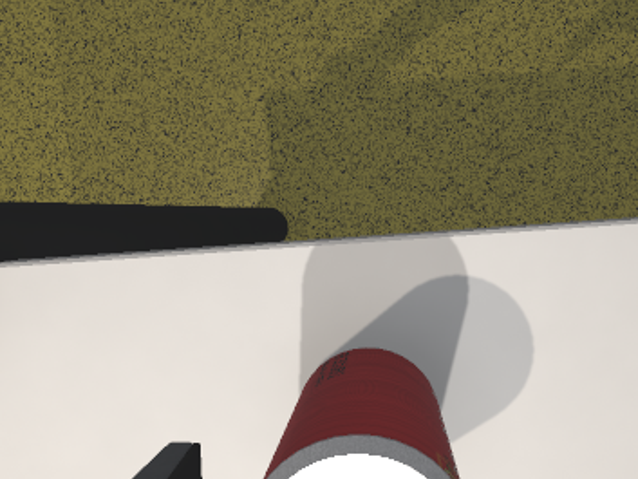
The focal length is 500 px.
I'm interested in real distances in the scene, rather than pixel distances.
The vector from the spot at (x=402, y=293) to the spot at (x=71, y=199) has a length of 1118 mm.
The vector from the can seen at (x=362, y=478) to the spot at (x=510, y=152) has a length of 1038 mm.
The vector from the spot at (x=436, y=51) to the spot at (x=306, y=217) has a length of 461 mm.
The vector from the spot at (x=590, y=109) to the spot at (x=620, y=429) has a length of 984 mm.
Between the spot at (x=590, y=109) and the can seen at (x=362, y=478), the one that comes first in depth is the can seen at (x=362, y=478).
